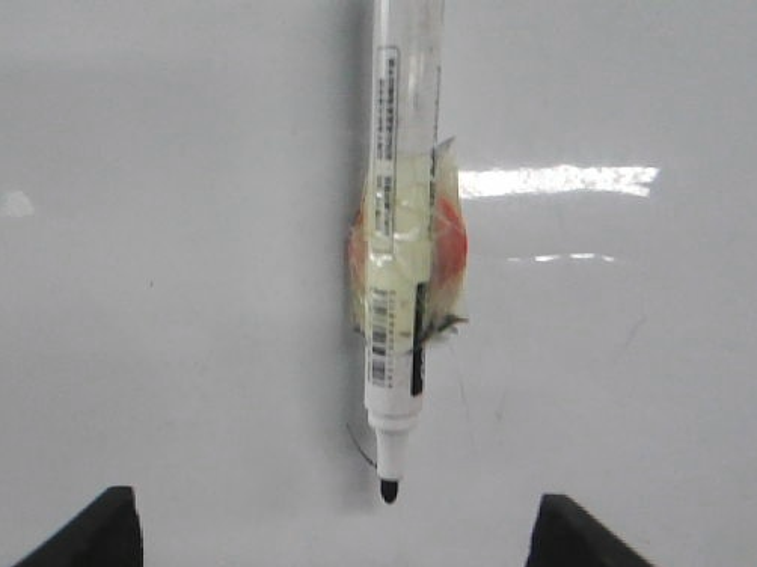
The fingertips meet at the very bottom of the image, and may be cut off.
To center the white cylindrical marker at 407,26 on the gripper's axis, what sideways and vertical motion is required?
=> 0.7 inches to the right and 3.0 inches up
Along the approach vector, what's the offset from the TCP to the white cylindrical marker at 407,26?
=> 3.1 inches
